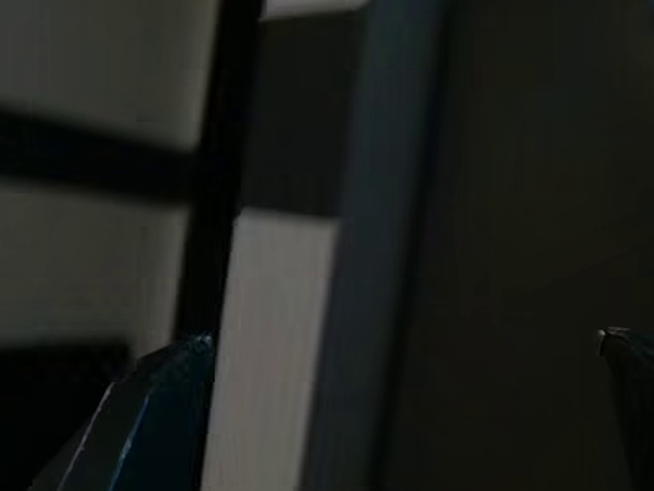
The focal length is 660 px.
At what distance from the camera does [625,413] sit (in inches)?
4.03

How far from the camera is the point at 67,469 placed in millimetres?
76

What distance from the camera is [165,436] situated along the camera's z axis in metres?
0.089

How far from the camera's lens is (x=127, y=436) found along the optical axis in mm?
79

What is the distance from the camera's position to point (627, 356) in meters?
0.102

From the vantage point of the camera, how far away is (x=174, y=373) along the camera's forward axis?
9.6 centimetres

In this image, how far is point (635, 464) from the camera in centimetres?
9.9
